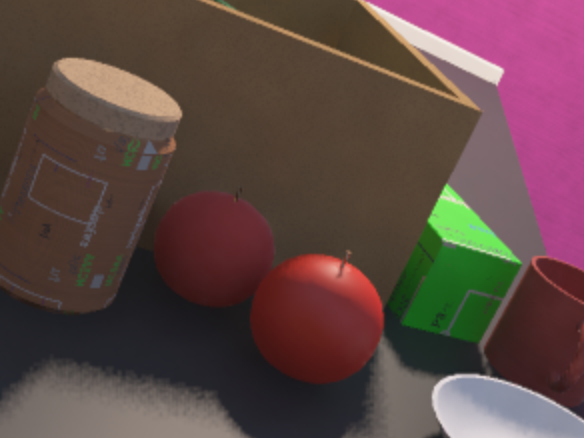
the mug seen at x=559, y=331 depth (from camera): 30.5 inches.
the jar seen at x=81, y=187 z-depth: 22.9 inches.
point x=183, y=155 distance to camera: 28.4 inches.
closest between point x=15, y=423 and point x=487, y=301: Point x=15, y=423.
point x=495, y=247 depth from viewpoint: 32.5 inches.
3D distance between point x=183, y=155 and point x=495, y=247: 10.1 inches.
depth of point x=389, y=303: 32.8 inches.
